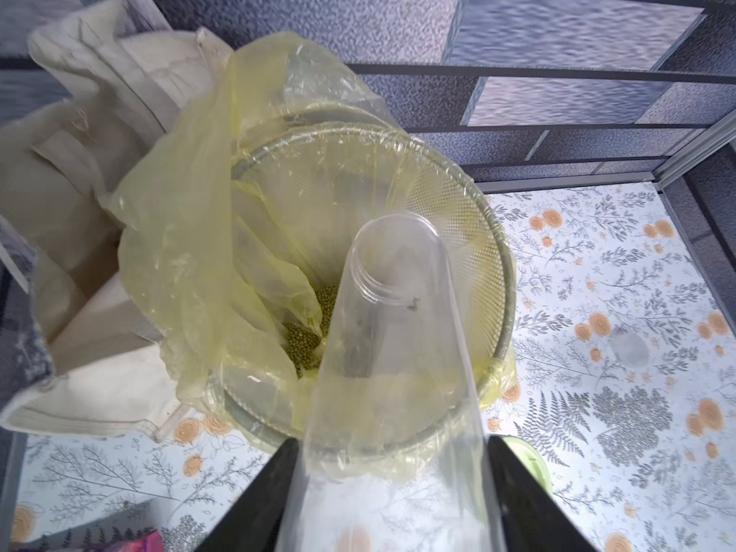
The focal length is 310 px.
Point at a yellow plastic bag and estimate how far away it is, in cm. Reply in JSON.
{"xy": [284, 159], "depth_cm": 24.5}
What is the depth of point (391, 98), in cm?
43.0
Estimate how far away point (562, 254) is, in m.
0.588
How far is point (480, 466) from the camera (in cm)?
9.8
